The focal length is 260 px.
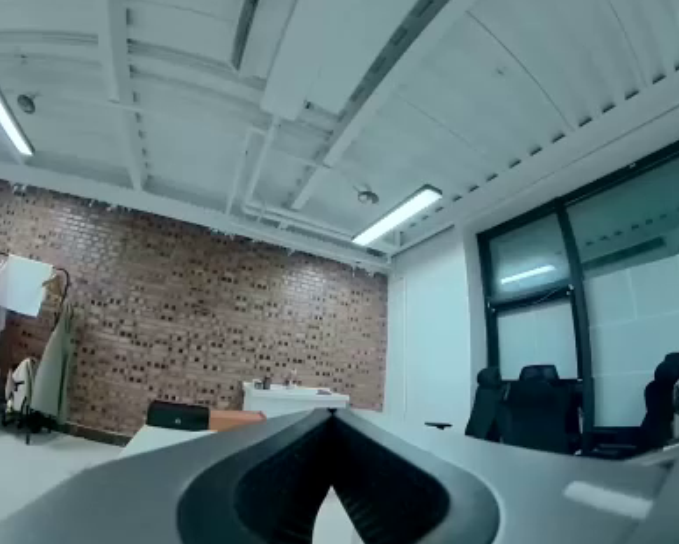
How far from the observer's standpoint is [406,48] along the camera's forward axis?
1266 millimetres

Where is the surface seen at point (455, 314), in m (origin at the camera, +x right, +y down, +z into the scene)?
(1.207, 0.439, 2.621)

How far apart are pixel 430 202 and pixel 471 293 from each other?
3.473ft

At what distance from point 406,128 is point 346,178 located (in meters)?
0.73

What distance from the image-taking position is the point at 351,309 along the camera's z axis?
3.41 metres

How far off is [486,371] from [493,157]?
187.2 cm

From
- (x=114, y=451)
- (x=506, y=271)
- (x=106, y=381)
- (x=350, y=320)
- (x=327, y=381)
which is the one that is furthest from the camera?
(x=350, y=320)

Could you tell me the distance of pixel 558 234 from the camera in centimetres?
214.4

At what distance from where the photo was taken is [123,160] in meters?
2.27

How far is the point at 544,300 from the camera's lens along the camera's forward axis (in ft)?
7.01

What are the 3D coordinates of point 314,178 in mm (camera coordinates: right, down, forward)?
(-220, -863, 2355)

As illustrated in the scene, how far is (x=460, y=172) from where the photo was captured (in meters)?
2.39

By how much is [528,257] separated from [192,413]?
301.4 cm

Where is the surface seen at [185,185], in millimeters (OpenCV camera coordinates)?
(-1789, -1037, 2754)

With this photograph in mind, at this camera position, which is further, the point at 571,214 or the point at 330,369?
the point at 330,369

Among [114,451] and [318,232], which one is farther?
[318,232]

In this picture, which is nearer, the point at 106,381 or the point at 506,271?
the point at 106,381

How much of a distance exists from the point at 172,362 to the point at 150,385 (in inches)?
12.70

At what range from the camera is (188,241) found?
8.732 ft

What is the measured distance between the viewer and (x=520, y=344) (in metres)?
2.24

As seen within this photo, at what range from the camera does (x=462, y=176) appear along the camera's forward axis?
2.44 m

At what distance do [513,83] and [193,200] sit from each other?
3.27m

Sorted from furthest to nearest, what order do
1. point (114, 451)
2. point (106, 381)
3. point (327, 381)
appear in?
point (327, 381) → point (106, 381) → point (114, 451)
